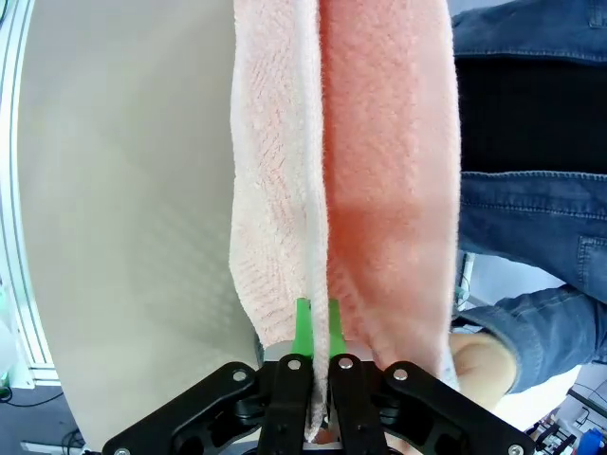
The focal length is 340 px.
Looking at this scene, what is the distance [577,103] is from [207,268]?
1.699ft

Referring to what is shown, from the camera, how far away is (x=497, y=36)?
1.070ft

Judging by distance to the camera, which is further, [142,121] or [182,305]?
[182,305]

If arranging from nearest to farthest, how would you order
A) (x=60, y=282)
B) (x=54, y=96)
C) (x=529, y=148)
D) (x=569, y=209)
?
(x=569, y=209), (x=529, y=148), (x=54, y=96), (x=60, y=282)

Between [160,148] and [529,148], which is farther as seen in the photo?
[160,148]

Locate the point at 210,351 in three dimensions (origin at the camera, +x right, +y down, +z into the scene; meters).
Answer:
(-0.151, 0.188, 0.517)

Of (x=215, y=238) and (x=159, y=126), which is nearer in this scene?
(x=159, y=126)

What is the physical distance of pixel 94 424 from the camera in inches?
18.50

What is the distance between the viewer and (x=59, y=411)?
1.243 m

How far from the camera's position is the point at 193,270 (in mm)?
480

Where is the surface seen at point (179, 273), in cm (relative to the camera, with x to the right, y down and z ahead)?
(-18.0, 5.7, 47.4)

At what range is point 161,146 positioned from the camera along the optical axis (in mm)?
427

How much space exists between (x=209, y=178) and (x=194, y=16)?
0.237m

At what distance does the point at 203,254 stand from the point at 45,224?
0.793 feet

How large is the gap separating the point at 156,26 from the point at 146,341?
46.6cm

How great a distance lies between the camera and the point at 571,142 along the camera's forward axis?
27.3cm

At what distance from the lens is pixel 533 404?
40.75 inches

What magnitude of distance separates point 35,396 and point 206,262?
158.9 centimetres

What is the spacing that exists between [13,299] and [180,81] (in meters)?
0.539

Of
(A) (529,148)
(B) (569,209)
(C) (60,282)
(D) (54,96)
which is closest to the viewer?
(B) (569,209)

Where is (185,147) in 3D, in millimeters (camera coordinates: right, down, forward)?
(-161, -118, 438)

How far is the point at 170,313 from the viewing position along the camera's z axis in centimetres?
48.1

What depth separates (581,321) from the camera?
28.8cm
